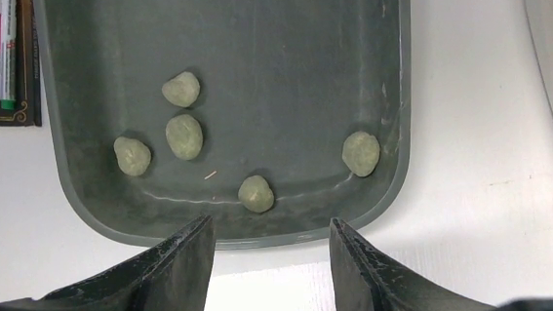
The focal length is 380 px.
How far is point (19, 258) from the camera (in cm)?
34.7
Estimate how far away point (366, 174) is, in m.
0.313
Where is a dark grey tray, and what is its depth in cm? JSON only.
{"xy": [291, 30], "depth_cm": 32.1}
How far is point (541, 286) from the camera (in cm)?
34.2
